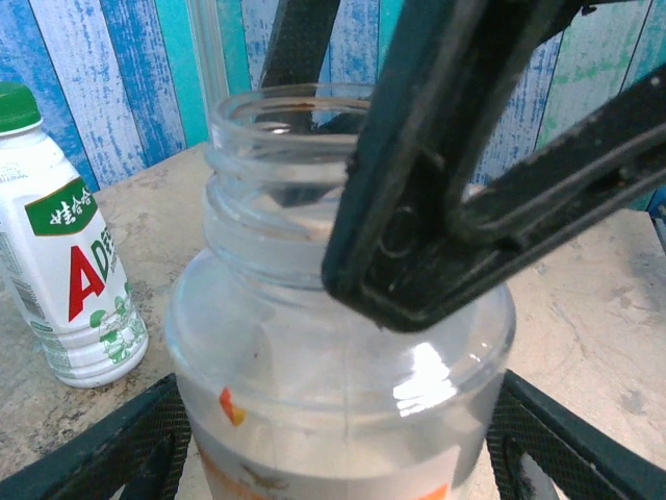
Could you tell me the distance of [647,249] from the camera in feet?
1.44

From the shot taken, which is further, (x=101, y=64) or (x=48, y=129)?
(x=101, y=64)

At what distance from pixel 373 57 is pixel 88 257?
518mm

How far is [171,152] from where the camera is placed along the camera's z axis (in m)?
0.71

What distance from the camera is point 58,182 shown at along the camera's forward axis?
22.7 centimetres

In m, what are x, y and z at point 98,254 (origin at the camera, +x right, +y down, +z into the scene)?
(-0.151, 0.003, 0.257)

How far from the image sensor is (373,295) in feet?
0.14

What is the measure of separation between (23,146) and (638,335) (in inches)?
17.70

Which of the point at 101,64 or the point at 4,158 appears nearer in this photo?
the point at 4,158

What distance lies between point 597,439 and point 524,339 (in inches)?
11.67

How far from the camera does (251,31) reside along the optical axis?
0.68 metres

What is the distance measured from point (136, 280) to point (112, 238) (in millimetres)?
104

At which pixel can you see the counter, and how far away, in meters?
[604, 314], 0.353 meters

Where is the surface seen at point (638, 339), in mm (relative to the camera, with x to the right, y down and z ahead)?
(249, 72, 329)

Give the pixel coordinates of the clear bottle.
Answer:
(312, 354)

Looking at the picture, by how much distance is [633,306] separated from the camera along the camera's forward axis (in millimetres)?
362

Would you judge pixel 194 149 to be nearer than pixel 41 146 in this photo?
No

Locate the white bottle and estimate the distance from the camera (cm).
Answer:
[68, 281], 24.5 cm

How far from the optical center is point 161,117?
67.7cm

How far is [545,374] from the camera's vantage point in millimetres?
299
